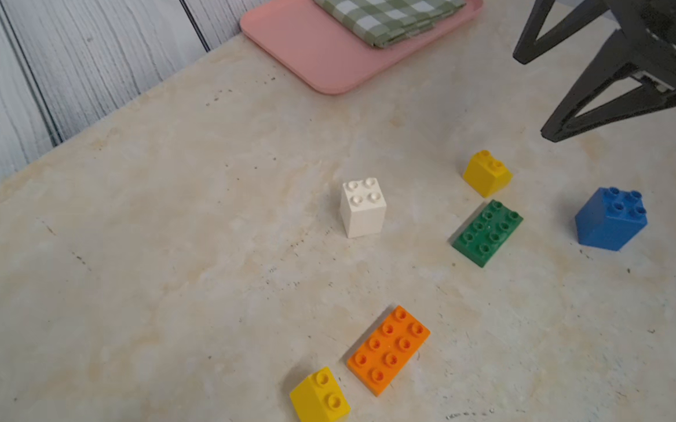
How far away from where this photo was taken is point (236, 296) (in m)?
0.320

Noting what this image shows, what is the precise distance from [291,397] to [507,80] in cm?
43.7

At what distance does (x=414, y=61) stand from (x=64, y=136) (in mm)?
443

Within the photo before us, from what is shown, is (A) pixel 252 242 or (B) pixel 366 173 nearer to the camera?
(A) pixel 252 242

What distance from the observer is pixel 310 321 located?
0.315 m

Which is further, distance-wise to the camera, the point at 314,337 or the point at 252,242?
the point at 252,242

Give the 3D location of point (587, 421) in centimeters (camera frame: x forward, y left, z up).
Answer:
(29.7, -17.1, -13.9)

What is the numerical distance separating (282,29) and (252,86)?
0.374 ft

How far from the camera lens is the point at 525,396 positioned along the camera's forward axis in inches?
11.86

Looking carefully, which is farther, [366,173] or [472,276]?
[366,173]

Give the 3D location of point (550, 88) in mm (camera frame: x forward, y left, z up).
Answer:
(513, -248, 136)

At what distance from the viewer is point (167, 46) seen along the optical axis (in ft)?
1.578

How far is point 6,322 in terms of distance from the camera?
28.6cm

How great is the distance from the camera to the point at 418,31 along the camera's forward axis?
551 mm

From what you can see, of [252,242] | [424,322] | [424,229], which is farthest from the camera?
[424,229]

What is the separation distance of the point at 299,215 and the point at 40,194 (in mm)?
271

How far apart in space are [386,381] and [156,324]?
0.611ft

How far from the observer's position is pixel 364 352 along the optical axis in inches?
11.65

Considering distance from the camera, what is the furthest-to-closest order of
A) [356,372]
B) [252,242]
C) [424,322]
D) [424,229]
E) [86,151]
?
[86,151] > [424,229] > [252,242] > [424,322] > [356,372]

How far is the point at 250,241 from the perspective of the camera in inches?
13.92

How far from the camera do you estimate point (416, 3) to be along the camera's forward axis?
578 millimetres

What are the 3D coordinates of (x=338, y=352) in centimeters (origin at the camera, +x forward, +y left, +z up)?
(30.3, 0.1, -10.4)

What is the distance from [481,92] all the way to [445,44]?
9.7cm
